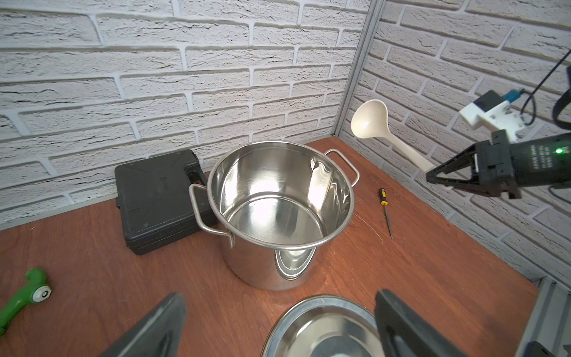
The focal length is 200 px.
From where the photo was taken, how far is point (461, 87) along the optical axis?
52.0 cm

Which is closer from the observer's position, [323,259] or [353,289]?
[353,289]

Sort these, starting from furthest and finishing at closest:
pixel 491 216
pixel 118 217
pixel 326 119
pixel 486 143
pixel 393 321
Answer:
1. pixel 326 119
2. pixel 491 216
3. pixel 118 217
4. pixel 486 143
5. pixel 393 321

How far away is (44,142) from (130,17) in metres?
0.293

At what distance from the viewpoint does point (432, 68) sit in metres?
0.557

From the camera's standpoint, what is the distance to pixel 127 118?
458 millimetres

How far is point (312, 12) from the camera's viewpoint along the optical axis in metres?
0.539

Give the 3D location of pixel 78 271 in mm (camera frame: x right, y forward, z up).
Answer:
(-381, 376, -154)

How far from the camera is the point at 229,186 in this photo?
43.2 cm

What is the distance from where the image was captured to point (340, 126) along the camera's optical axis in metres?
0.868

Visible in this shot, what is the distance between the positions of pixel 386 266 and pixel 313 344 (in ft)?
0.783

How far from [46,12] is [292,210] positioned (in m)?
0.549

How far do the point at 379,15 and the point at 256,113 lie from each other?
1.575 ft

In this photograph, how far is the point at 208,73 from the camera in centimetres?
49.4

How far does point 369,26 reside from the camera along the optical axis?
2.110ft

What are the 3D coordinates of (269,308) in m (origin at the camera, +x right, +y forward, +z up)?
(-0.021, 0.370, -0.215)

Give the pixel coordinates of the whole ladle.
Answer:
(369, 120)
